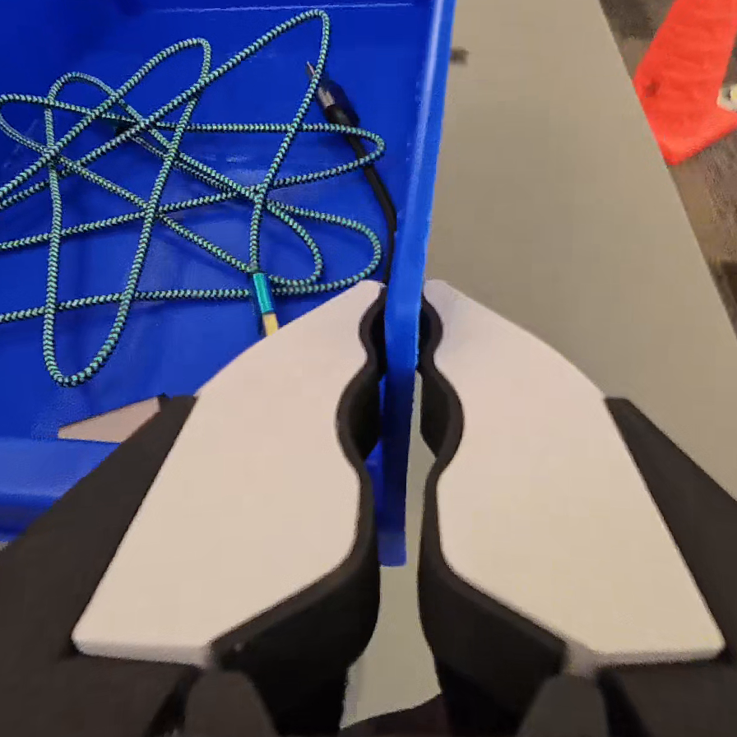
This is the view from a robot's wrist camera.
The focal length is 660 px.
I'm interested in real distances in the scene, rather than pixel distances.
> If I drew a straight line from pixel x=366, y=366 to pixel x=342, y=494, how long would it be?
26 millimetres
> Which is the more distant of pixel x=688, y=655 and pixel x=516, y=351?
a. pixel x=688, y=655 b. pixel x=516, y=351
b. pixel x=516, y=351
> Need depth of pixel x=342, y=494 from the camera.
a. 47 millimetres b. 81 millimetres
b. 81 millimetres
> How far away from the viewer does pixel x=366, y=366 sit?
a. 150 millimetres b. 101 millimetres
b. 101 millimetres
